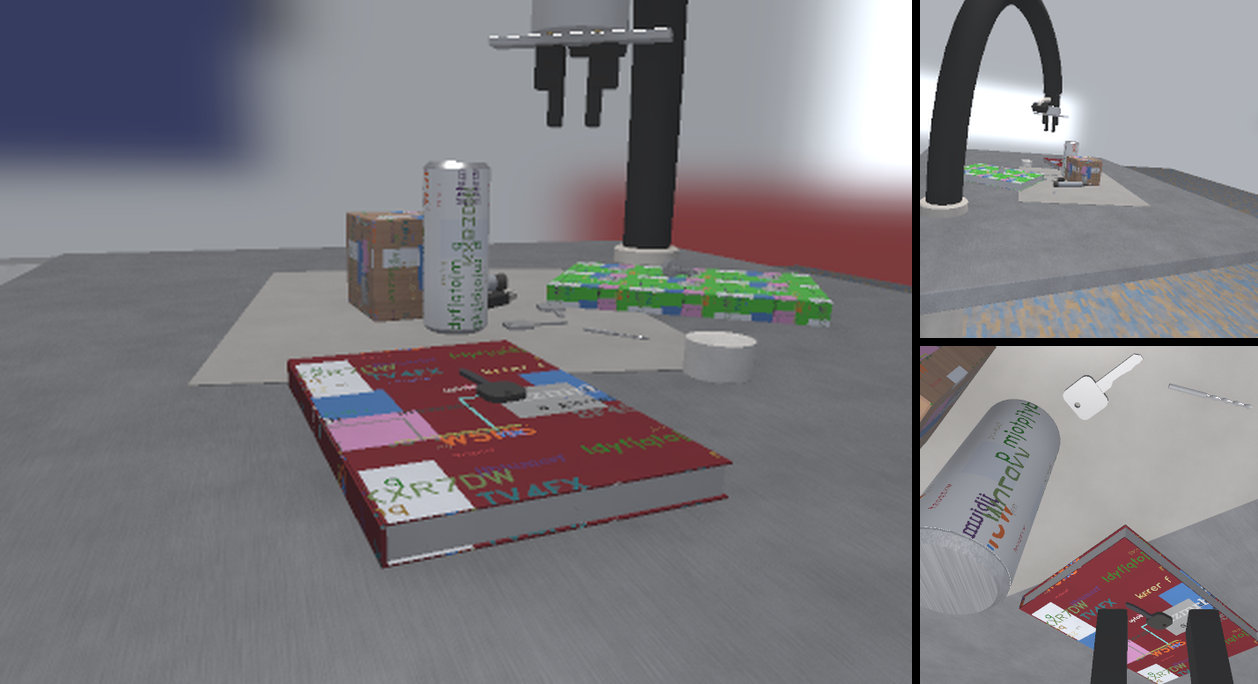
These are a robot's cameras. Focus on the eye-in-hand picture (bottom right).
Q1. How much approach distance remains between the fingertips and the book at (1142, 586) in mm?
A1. 145 mm

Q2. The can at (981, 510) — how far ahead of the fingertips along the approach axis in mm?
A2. 47 mm

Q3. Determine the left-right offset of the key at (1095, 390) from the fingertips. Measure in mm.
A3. 33 mm left

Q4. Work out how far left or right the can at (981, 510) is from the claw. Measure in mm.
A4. 72 mm left

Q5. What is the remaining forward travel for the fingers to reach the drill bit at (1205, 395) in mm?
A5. 156 mm

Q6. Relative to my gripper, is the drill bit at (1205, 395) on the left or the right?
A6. right

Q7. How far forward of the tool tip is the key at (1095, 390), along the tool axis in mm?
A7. 157 mm

